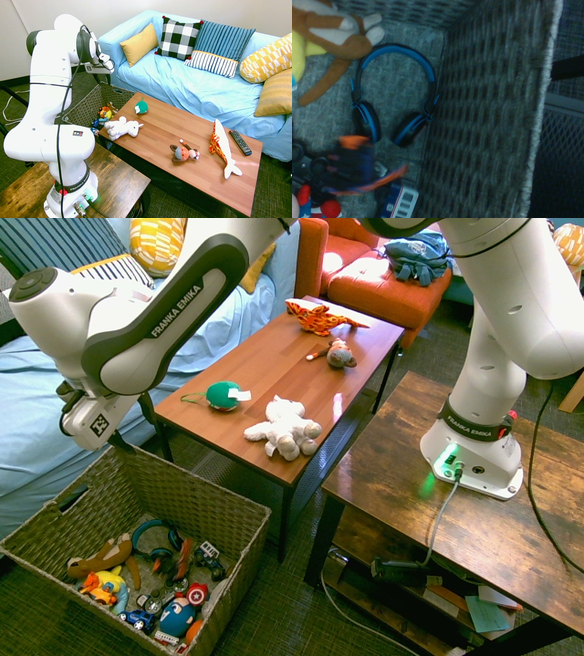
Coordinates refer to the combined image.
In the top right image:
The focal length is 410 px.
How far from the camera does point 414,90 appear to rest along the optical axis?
442 millimetres

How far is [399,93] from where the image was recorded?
17.30 inches

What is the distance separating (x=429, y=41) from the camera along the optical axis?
444mm

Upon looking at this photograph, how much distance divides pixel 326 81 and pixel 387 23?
8.8cm

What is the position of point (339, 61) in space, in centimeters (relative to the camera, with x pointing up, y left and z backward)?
(4.9, 10.1, -42.0)

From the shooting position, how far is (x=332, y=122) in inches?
16.95

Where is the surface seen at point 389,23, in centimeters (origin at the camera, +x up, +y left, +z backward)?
(9.0, 5.1, -43.5)

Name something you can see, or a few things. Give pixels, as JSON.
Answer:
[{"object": "woven wall", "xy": [482, 120]}]

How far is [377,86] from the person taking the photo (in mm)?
435

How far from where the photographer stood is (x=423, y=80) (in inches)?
17.46

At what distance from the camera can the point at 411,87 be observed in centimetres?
44.2

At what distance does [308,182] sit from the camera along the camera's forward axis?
1.358 feet

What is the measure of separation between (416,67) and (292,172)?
16.8cm
